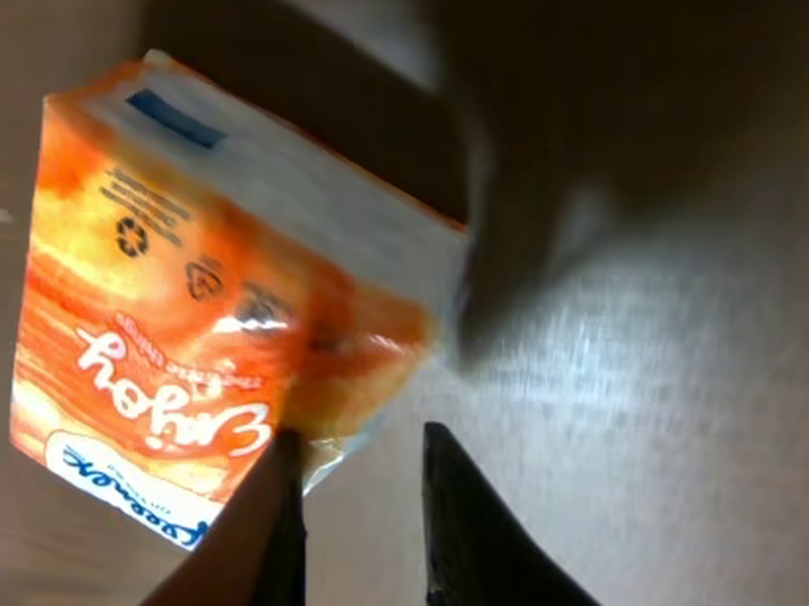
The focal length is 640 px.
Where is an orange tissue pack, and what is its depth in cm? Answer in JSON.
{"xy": [243, 274], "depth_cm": 7.6}
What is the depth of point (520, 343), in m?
0.096
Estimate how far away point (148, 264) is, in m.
0.078
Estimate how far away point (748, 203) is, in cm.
7.5
